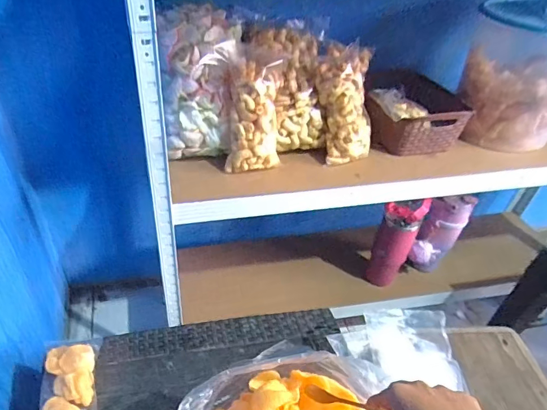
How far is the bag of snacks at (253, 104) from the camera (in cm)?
82.2
